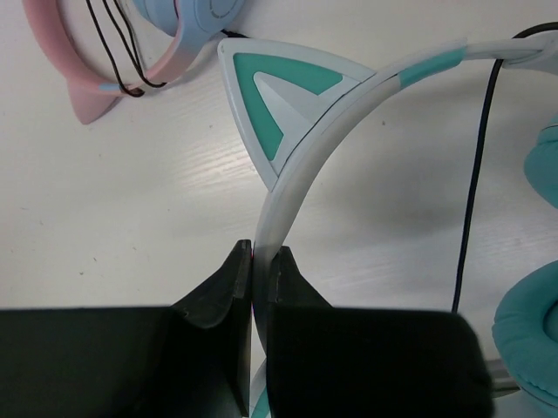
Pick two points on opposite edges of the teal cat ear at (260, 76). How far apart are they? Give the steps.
Real span ≈ 4.1 cm
Opposite edges: (221, 41), (314, 124)
Apparent span = sqrt((314 - 221)^2 + (124 - 41)^2) = 125 px
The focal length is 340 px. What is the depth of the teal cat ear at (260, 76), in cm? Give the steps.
Depth = focal length * real span / apparent span = 340 * 4.1 / 125 = 11.2 cm
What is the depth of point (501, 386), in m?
0.296
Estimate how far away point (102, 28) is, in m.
0.303
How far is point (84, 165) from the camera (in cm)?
33.8
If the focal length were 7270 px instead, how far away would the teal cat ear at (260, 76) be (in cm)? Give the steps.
Depth = focal length * real span / apparent span = 7270 * 4.1 / 125 = 238.5 cm
